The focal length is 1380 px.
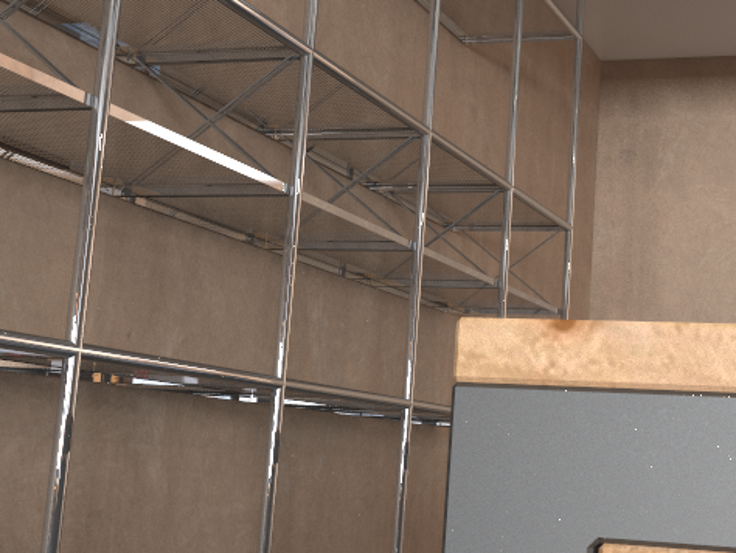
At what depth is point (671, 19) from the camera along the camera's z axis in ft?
16.6

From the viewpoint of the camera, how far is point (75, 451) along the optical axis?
2.43 meters

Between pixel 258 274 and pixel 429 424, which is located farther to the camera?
pixel 429 424

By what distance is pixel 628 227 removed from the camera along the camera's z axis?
551cm

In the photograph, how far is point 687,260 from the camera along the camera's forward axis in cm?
540

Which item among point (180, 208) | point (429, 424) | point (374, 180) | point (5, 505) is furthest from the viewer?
point (429, 424)

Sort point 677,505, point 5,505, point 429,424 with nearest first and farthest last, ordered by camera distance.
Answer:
point 677,505 → point 5,505 → point 429,424

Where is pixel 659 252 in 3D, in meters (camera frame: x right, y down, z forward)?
(1.17, -0.10, 5.45)

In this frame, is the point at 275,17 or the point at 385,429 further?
the point at 385,429

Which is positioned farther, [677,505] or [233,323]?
[233,323]

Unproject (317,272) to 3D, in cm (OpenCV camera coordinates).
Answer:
(-12, -1, 327)

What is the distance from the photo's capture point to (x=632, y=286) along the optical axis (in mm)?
5471

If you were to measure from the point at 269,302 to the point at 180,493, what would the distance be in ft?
1.64

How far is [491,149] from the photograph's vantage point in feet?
14.4

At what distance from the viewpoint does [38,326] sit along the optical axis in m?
2.33

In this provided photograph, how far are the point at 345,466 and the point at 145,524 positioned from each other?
871 mm

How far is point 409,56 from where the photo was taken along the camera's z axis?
3758mm

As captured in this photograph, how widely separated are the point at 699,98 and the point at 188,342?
3.31 meters

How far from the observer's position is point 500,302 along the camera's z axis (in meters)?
3.36

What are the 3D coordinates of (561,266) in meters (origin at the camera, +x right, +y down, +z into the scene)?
(0.73, -0.04, 5.15)

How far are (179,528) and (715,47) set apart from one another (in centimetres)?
344

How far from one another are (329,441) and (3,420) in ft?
3.93

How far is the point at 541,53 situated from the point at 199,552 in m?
2.65
